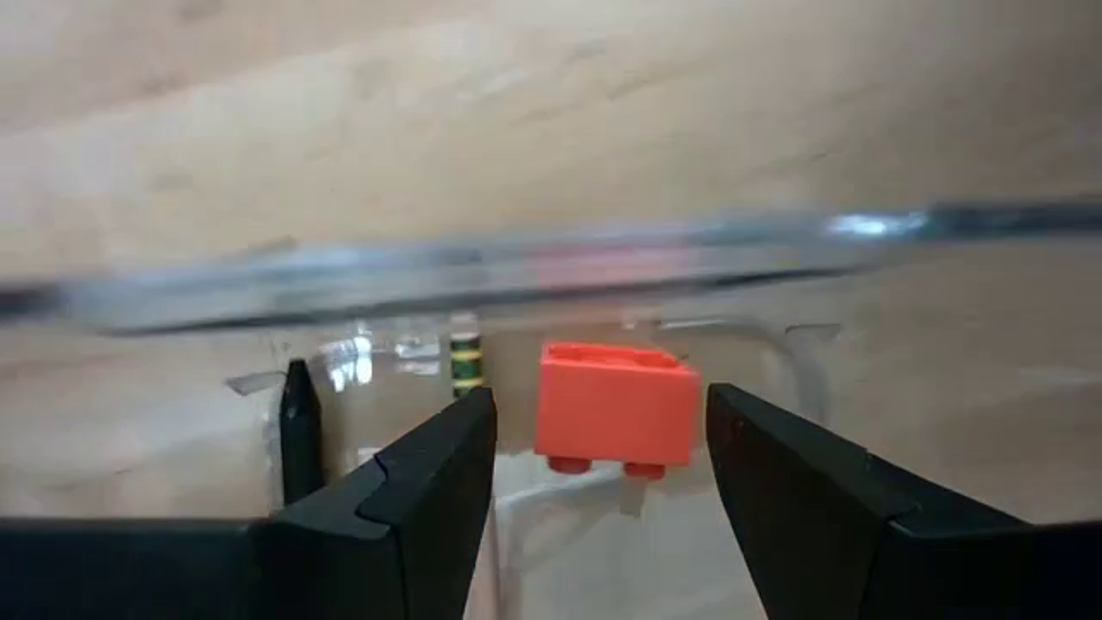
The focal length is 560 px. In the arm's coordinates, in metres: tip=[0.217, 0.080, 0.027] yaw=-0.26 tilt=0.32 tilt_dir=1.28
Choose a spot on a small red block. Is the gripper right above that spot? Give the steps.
Small red block: at (617, 405)
Going straight down, the gripper lands at: (606, 412)
Offset right in the picture ≈ 0.003 m
Offset up in the picture ≈ 0.001 m
Picture right, in the arm's axes = (cos(yaw), sin(yaw)) = (cos(-0.26), sin(-0.26)) = (0.966, -0.257)
Picture up, in the arm's axes = (-sin(yaw), cos(yaw)) = (0.257, 0.966)
Move = offset right * picture right + offset up * picture up = 0.003 * (0.966, -0.257) + 0.001 * (0.257, 0.966) = (0.003, 0.000) m
Goal = tip + move = (0.217, 0.080) + (0.003, 0.000) = (0.220, 0.080) m
Distance to move = sqrt(0.003^2 + 0.000^2) = 0.003 m
Lined up (within 0.02 m)? 0.003 < 0.02, so yes
